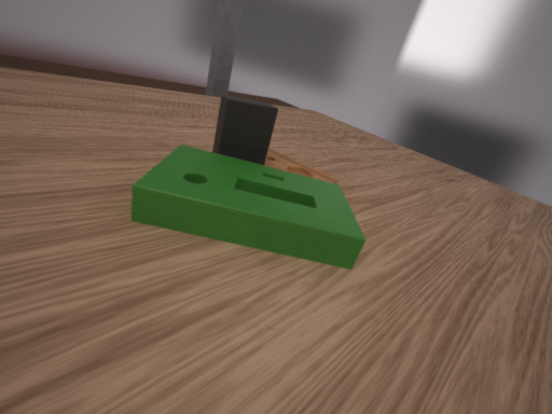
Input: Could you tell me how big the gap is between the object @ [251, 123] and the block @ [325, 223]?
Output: 0.009 meters.
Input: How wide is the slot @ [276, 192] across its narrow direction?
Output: 0.021 meters.
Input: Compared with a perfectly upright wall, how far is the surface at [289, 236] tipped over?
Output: 0°.
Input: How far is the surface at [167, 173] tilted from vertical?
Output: 90°.
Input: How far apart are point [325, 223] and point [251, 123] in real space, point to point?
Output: 0.130 meters.
